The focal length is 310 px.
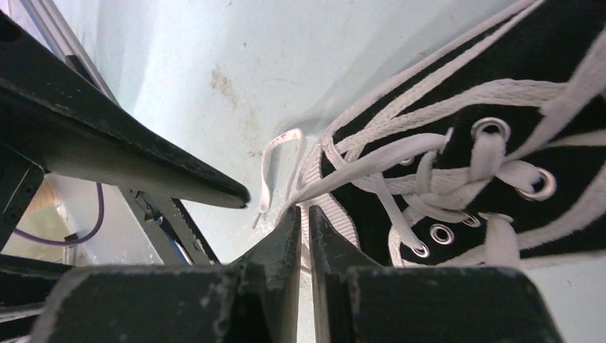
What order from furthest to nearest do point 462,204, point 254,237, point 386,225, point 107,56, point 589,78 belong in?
point 107,56
point 254,237
point 386,225
point 462,204
point 589,78

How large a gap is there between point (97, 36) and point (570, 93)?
1.429ft

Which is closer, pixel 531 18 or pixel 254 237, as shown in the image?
pixel 531 18

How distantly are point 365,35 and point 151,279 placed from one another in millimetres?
162

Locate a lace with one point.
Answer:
(370, 164)

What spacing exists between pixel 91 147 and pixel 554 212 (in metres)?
0.12

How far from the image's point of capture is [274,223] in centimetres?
26.0

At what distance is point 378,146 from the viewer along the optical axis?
12.8cm

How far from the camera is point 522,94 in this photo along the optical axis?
7.1cm

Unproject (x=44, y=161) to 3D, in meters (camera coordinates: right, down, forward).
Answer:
(-0.088, -0.004, 0.102)

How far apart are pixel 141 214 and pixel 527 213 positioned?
450 millimetres

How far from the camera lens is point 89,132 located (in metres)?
0.08

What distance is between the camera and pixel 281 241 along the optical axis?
0.10m

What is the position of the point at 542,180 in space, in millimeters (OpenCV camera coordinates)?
(60, 2, 78)

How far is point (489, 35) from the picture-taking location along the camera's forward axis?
0.09 metres

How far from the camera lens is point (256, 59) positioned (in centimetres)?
21.4

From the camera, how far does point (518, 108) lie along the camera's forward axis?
0.239 feet

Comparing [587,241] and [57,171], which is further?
[57,171]
